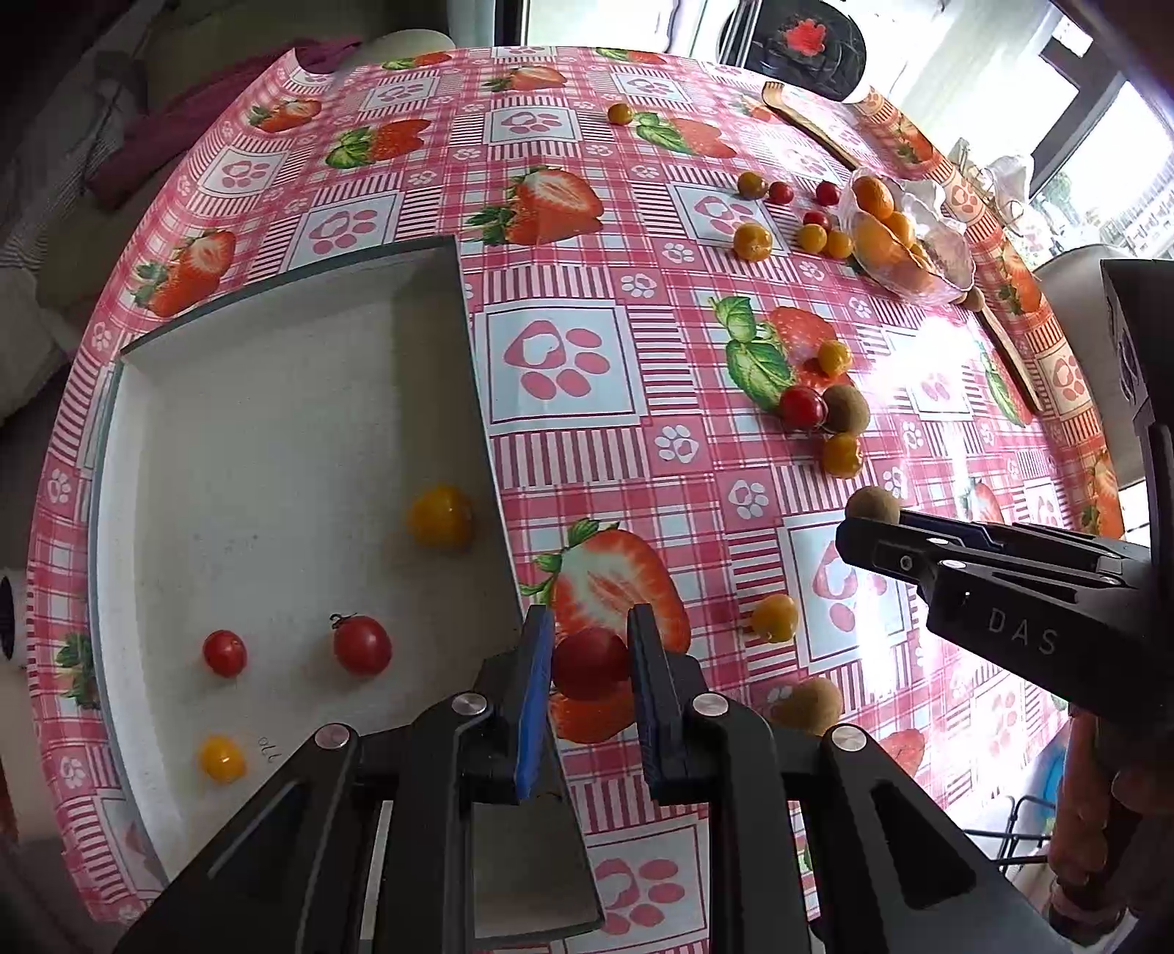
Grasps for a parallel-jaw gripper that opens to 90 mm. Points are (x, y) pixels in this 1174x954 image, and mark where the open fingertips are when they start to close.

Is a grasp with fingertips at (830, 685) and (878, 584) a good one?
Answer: No

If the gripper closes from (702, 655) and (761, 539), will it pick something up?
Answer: No

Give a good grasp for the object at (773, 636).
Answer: [[729, 619], [807, 617]]

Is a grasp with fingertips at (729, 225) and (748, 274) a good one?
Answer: Yes

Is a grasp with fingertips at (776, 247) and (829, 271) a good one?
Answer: No

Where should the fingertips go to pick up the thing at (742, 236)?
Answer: [[718, 241], [778, 259]]

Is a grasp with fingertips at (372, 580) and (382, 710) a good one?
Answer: Yes

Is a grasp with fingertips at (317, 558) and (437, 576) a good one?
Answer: No

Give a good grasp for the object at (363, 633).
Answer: [[364, 587], [377, 702]]

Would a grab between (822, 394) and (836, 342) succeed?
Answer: No

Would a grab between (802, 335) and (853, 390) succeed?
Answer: Yes

